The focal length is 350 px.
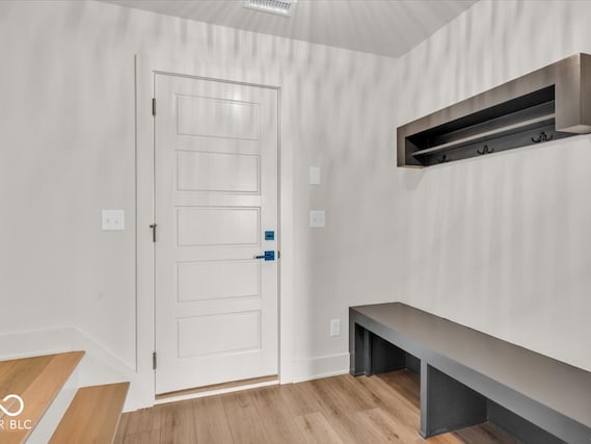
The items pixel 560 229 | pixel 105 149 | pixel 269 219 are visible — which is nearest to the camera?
pixel 560 229

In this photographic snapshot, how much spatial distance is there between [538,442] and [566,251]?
1.00 metres

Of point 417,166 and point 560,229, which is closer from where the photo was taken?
point 560,229

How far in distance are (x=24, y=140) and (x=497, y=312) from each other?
2945 millimetres

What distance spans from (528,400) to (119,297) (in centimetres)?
218

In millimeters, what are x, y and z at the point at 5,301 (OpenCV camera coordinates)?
(-1656, 451, 1958)

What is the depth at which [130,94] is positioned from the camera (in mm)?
2196

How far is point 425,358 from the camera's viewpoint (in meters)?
2.02

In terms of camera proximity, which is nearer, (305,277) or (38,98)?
(38,98)

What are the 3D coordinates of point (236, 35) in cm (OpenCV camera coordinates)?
(-42, -130, 246)

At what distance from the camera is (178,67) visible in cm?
229

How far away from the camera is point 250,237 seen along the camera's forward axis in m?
2.54

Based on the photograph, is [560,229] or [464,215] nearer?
[560,229]

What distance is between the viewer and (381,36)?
2.64m

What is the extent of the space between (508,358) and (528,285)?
0.40m

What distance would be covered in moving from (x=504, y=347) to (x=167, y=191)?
7.23 ft

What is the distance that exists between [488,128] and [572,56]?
674mm

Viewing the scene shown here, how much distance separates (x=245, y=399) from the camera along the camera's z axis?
92.2 inches

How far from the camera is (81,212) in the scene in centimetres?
210

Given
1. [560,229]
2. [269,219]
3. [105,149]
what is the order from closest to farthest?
1. [560,229]
2. [105,149]
3. [269,219]

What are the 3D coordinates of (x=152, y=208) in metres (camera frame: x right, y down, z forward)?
(-0.93, -0.09, 2.25)

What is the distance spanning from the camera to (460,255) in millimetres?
2401

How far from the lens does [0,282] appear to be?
195 cm
